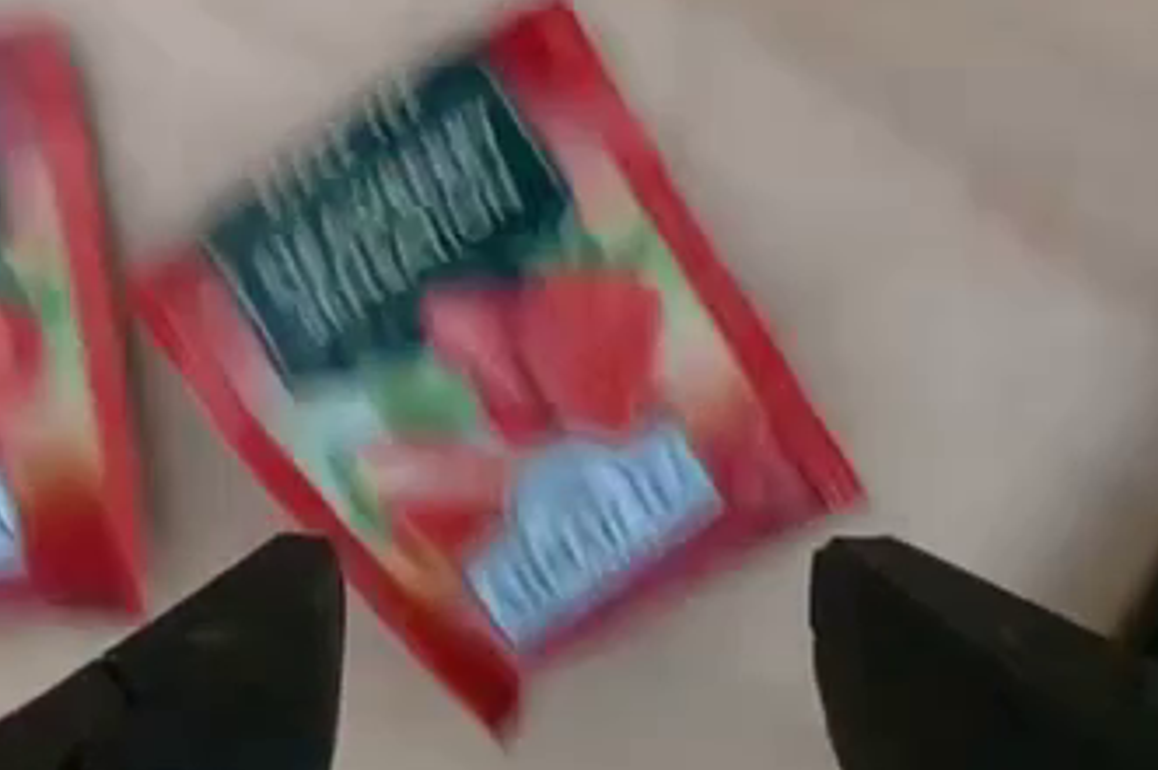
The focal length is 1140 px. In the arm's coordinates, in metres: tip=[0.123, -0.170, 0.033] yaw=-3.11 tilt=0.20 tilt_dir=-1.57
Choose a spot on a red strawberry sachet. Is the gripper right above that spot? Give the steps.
Red strawberry sachet: pixel (456, 327)
Spot straight below the gripper: (548, 467)
Gap right in the image ≈ -0.012 m
Gap up in the image ≈ 0.017 m
Image right, in the arm's axes = (cos(yaw), sin(yaw)) = (cos(-3.11), sin(-3.11)) = (-1.000, -0.032)
Image up, in the arm's axes = (-sin(yaw), cos(yaw)) = (0.032, -1.000)
Move = gap right · image right + gap up · image up = -0.012 · (-1.000, -0.032) + 0.017 · (0.032, -1.000) = (0.013, -0.017) m
New position = tip + move = (0.123, -0.170) + (0.013, -0.017) = (0.136, -0.187) m
Distance to move = √(0.013² + (-0.017)²) = 0.021 m
Lined up (within 0.02 m)? 0.021 ≥ 0.02, so no
